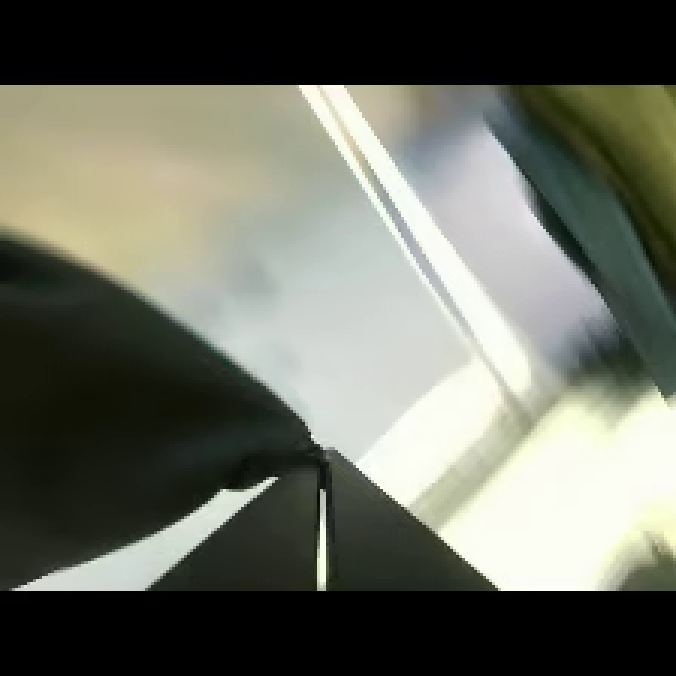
How much distance separates the camera from the point at (230, 182)? -> approx. 0.474 meters
How far is the point at (242, 236) from me, looking through this camera? -> approx. 0.472 meters
Give me the range from the camera to the point at (469, 306). -> approx. 0.537 meters
the depth at the point at (354, 227)? -> approx. 0.510 meters
What's the distance from my viewpoint to the point at (420, 291)? -> approx. 0.524 meters
Using depth, how far is the point at (586, 475) from the point at (420, 291)? -> approx. 0.192 meters
